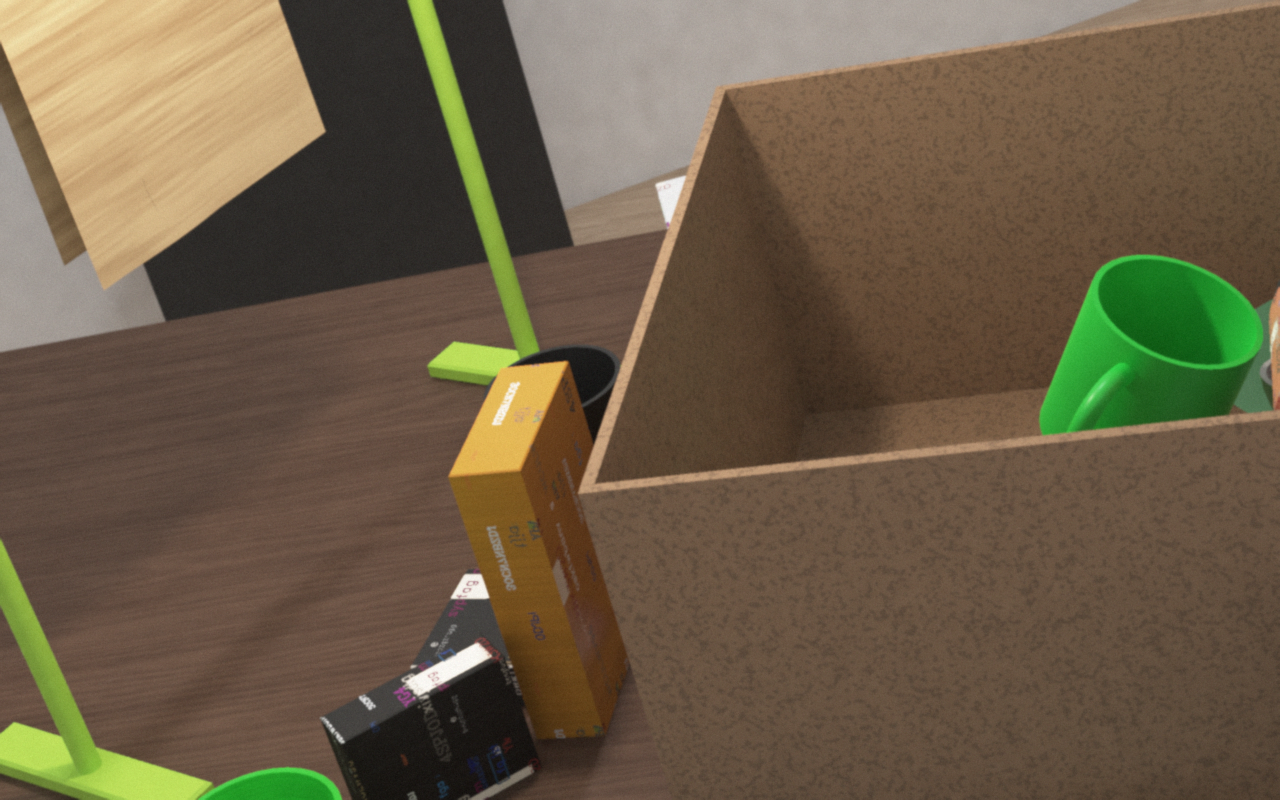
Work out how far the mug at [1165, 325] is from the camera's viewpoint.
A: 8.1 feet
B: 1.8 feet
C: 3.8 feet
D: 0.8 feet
C
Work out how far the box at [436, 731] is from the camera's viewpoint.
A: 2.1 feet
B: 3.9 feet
B
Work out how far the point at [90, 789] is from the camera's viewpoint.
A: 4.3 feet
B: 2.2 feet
A
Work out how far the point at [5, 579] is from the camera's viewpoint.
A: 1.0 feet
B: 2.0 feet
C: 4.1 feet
C
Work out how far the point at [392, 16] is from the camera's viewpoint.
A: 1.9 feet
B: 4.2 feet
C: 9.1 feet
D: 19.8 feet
C
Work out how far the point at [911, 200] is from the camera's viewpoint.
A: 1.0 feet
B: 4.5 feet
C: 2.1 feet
B
